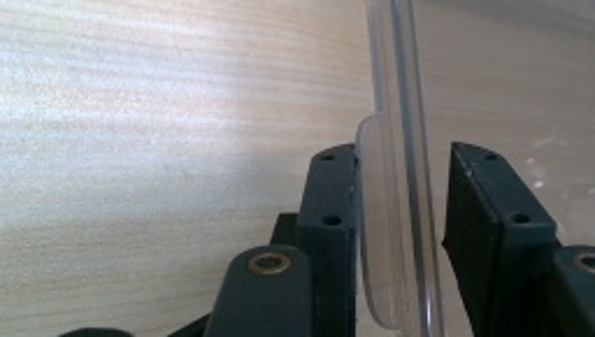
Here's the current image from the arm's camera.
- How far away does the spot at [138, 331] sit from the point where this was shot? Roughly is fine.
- 4in
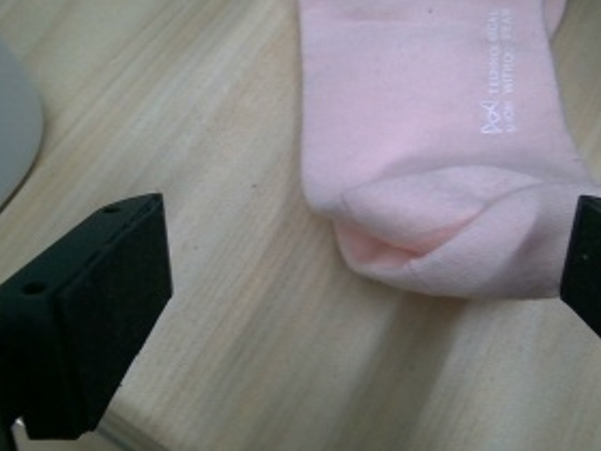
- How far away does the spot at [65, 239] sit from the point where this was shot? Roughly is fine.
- 3in
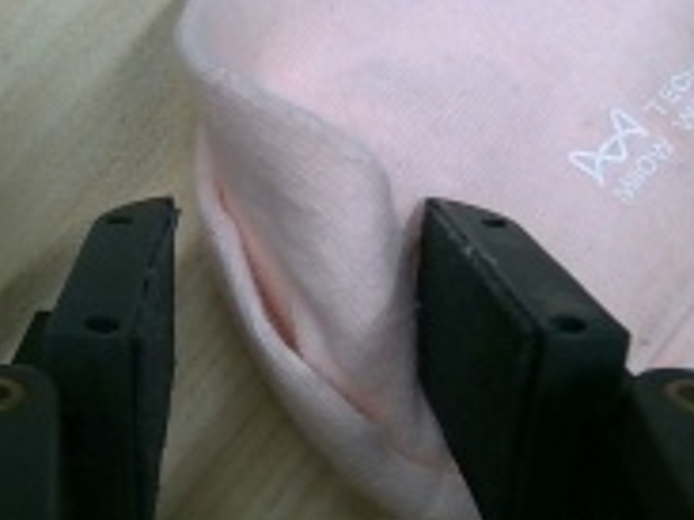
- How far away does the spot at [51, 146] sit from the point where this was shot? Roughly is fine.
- 4in
